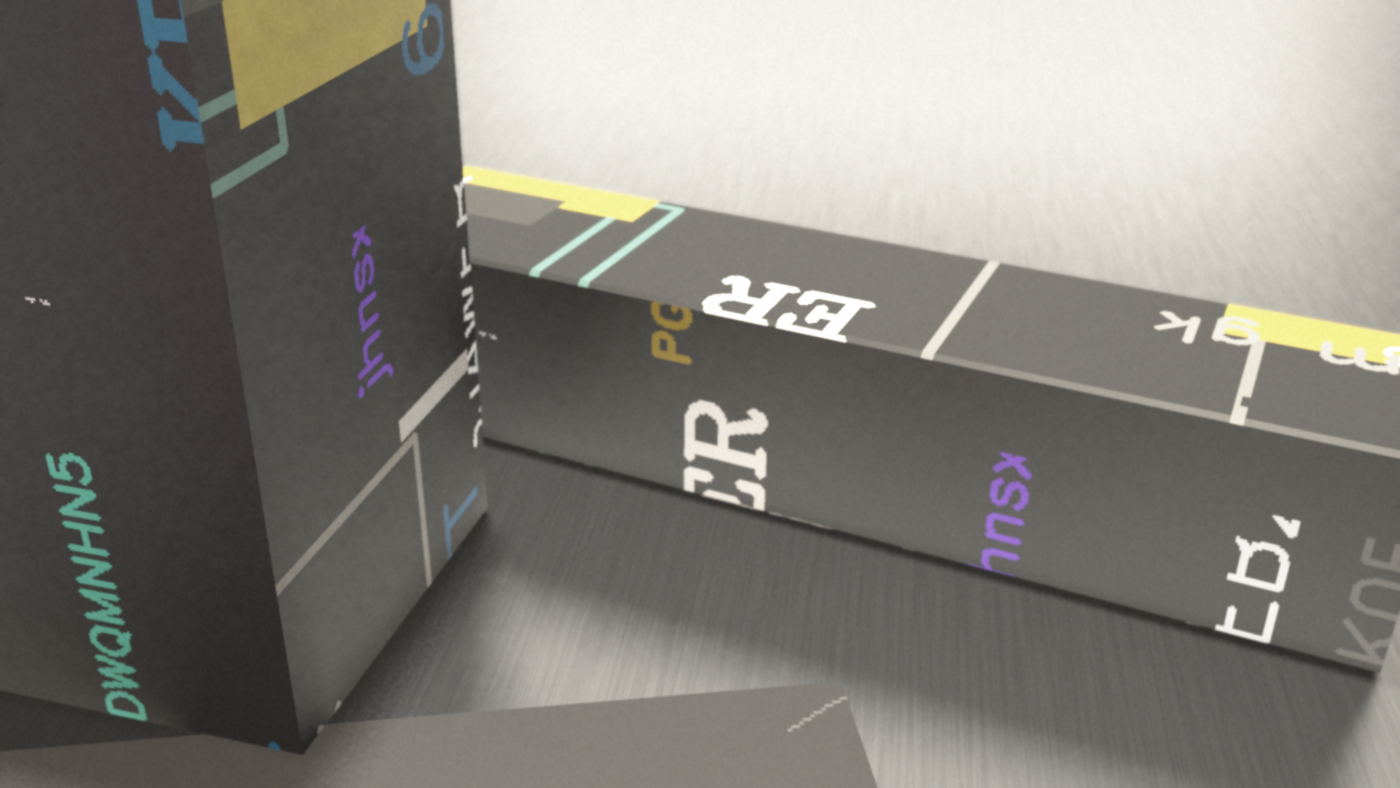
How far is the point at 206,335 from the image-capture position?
0.539 ft

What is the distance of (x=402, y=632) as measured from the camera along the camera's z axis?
21.9 cm

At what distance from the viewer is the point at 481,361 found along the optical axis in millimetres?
262

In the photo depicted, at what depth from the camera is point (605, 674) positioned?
0.692 feet

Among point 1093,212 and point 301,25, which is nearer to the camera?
point 301,25

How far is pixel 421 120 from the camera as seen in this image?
0.202 metres

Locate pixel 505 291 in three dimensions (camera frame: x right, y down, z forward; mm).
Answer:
(-35, -18, 253)

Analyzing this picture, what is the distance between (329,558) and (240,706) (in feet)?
0.076

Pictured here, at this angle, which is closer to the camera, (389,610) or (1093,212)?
(389,610)

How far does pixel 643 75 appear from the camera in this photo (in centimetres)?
49.1

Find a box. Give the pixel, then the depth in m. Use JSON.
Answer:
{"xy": [954, 407], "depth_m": 0.224}

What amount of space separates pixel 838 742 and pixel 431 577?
0.072 metres

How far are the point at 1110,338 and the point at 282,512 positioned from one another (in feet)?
0.428

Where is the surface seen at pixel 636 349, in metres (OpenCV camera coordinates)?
(-0.011, -0.008, 0.246)

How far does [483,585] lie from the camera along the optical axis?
230 millimetres

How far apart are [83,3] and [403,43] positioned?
0.171 ft

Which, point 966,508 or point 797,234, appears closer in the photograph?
point 966,508

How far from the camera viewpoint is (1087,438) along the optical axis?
0.709ft
